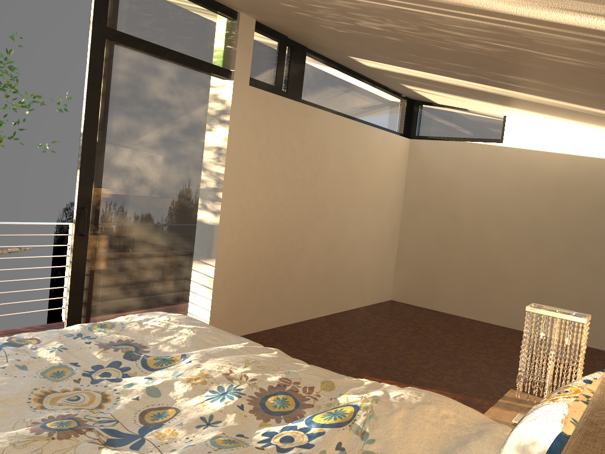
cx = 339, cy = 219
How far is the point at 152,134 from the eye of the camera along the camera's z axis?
336cm

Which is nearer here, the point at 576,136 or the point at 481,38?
the point at 481,38

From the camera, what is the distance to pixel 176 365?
5.99 ft

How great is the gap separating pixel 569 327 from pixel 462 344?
2.67 meters

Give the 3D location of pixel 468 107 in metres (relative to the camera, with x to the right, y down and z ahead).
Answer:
(1.45, -1.25, 5.84)

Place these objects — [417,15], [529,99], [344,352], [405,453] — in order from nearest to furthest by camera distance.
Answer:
1. [405,453]
2. [417,15]
3. [344,352]
4. [529,99]

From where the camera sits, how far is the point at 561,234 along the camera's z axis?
17.6 ft

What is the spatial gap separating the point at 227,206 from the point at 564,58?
8.11 ft

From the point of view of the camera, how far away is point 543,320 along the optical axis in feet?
7.23

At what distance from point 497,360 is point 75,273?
10.8ft

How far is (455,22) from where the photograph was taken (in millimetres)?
2704

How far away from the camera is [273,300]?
453 centimetres

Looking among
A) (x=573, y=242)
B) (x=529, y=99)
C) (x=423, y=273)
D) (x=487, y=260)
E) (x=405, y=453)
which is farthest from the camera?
(x=423, y=273)

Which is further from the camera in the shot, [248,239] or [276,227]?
[276,227]

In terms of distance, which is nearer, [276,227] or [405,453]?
[405,453]

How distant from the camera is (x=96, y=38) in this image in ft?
9.74

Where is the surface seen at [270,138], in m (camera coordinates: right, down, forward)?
(-0.56, -0.66, 4.24)

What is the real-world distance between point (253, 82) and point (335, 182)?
141 cm

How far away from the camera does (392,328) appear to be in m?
5.04

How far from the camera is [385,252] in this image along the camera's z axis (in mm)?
6148

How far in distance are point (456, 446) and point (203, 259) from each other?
2802mm

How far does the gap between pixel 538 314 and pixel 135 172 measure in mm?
2486

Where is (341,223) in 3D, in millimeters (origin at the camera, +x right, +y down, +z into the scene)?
(22, 46, 5277)
